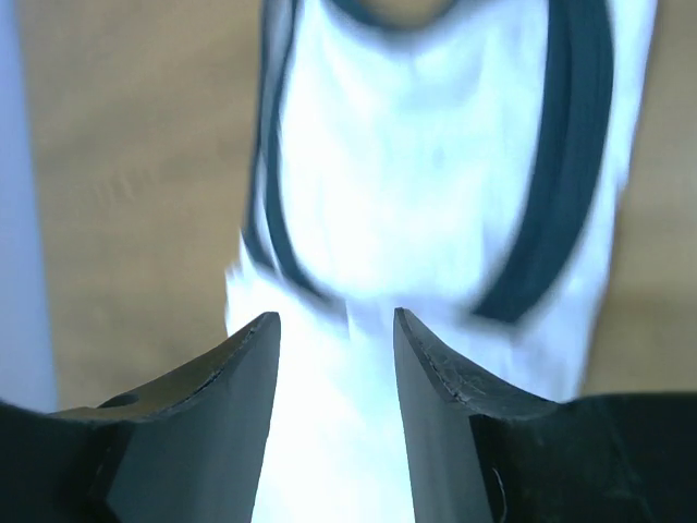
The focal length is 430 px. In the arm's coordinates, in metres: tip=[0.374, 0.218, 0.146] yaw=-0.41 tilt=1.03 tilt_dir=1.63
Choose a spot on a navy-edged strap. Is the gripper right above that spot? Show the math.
Navy-edged strap: pixel (579, 48)
Where the gripper would land: (466, 297)
Offset right in the image ~ 0.061 m
Offset up in the image ~ 0.116 m
Image right, in the arm's axes = (cos(yaw), sin(yaw)) = (cos(-0.41), sin(-0.41)) = (0.917, -0.399)
Image up, in the arm's axes = (-sin(yaw), cos(yaw)) = (0.399, 0.917)
Move = offset right * image right + offset up * image up = 0.061 * (0.917, -0.399) + 0.116 * (0.399, 0.917) = (0.102, 0.082) m
Target = tip + move = (0.374, 0.218) + (0.102, 0.082) = (0.476, 0.300) m
Distance to move = sqrt(0.102**2 + 0.082**2) = 0.131 m
Lined up (within 0.02 m)? 0.131 >= 0.02, so no
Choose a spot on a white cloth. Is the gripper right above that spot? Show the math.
White cloth: pixel (407, 142)
Where the gripper would land: (466, 297)
Offset right in the image ~ -0.030 m
Offset up in the image ~ 0.089 m
Image right, in the arm's axes = (cos(yaw), sin(yaw)) = (cos(-0.41), sin(-0.41)) = (0.917, -0.399)
Image up, in the arm's axes = (-sin(yaw), cos(yaw)) = (0.399, 0.917)
Move = offset right * image right + offset up * image up = -0.030 * (0.917, -0.399) + 0.089 * (0.399, 0.917) = (0.008, 0.094) m
Target = tip + move = (0.374, 0.218) + (0.008, 0.094) = (0.382, 0.312) m
Distance to move = sqrt(0.008**2 + 0.094**2) = 0.094 m
Lined up (within 0.02 m)? 0.094 >= 0.02, so no
